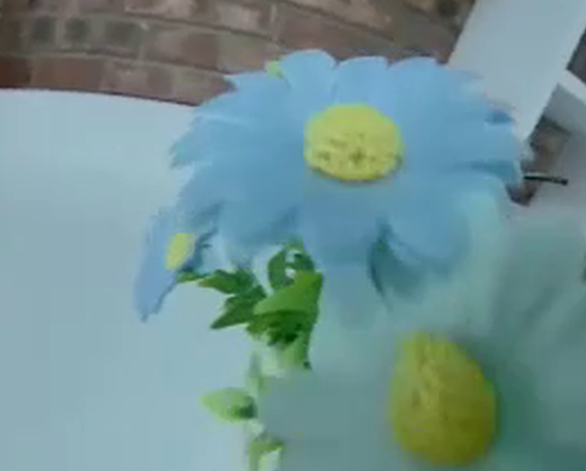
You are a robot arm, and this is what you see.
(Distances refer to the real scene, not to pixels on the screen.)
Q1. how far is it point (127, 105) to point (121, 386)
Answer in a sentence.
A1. In the real scene, point (127, 105) and point (121, 386) are separated by 42.3 cm, point to point.

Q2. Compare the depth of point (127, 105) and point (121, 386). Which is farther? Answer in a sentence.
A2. Between point (127, 105) and point (121, 386), the more distant from the lens is point (127, 105).

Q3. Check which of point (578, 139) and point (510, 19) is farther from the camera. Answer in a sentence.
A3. Comparing point (578, 139) with point (510, 19), the object at greater depth is point (578, 139).

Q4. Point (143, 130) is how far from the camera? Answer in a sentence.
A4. From where the picture was taken, point (143, 130) is about 47.4 cm away.

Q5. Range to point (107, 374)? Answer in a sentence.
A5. The z-distance from the camera to point (107, 374) is 19.9 cm.

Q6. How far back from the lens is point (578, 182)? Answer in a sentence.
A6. From the viewpoint of this photo, point (578, 182) is 45.4 cm away.

